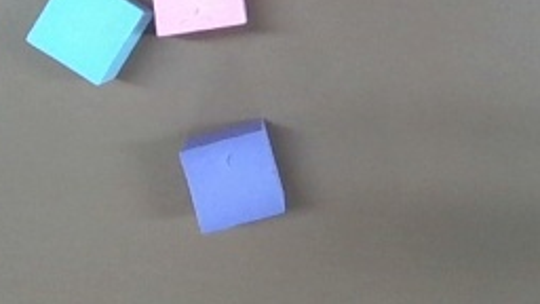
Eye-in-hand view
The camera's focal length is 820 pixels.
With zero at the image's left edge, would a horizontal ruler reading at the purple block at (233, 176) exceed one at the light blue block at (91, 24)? yes
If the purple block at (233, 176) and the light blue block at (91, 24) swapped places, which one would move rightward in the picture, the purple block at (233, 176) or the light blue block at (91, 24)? the light blue block
